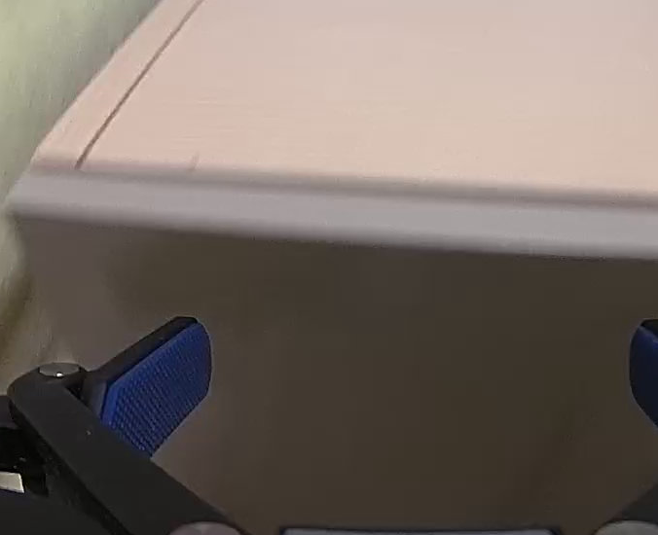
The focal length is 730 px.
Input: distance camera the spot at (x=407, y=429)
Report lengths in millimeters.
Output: 182 mm.
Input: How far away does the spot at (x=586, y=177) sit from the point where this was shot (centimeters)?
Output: 17.6 cm.
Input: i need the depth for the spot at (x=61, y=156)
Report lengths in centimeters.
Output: 19.3 cm.
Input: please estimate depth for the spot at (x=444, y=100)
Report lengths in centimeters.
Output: 20.6 cm.
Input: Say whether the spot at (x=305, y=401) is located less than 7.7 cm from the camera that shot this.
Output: No.
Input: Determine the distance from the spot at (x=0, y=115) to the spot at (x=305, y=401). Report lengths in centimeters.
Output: 32.0 cm.
